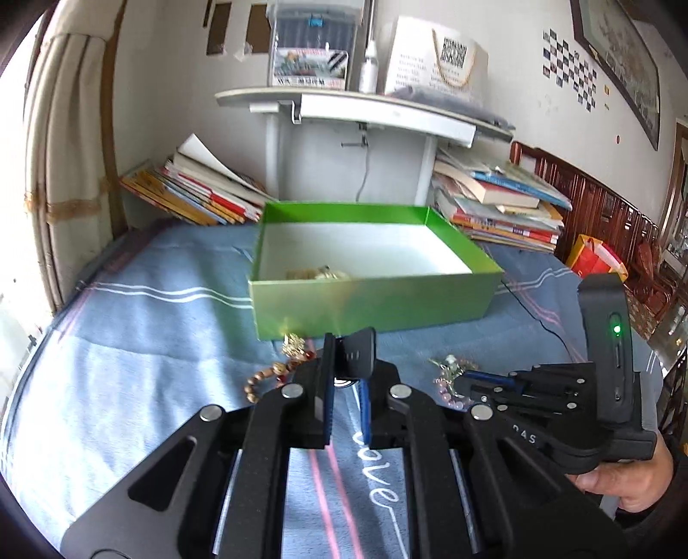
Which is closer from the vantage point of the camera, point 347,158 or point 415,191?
point 347,158

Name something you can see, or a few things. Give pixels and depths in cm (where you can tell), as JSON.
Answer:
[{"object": "green box", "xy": [374, 310], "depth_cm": 25.5}, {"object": "white desk stand", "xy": [366, 112], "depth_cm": 28.1}, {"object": "black watch", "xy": [357, 355]}]

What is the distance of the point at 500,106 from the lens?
544 mm

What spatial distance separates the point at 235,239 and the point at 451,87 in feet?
1.685

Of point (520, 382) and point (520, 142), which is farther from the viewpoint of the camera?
point (520, 142)

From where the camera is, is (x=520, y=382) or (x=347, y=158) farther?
(x=347, y=158)

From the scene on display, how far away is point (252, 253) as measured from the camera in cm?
38.8

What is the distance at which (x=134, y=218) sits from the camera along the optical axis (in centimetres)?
39.6

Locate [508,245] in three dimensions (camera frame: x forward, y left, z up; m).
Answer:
(0.493, -0.358, 0.059)

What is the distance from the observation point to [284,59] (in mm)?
321

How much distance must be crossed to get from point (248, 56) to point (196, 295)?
20.17 inches

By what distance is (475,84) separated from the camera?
1.348 feet

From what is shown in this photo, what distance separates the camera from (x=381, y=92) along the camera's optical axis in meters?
0.417

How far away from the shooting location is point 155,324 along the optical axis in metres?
0.242

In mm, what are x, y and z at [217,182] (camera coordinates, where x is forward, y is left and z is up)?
(403, 218, 157)

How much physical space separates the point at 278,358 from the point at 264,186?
0.433 m

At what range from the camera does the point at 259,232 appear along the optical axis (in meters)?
0.292

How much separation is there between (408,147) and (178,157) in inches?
19.94
